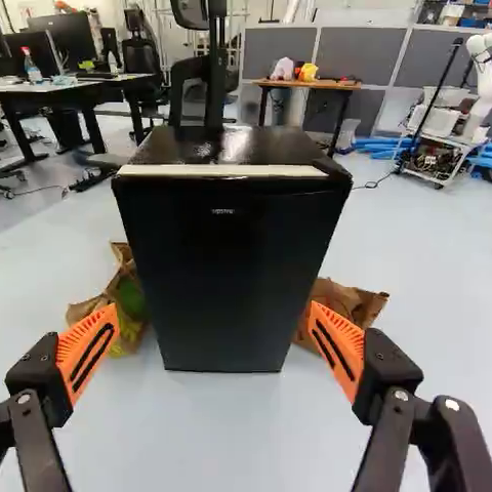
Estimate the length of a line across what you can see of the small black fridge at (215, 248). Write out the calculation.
True span ≈ 44.7 cm
Opposite edges: (132, 248), (325, 250)
Span in pixels = sqrt((325 - 132)^2 + (250 - 248)^2) = 193 px
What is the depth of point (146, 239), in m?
0.554
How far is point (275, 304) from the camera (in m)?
0.685
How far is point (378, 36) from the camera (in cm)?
230.6
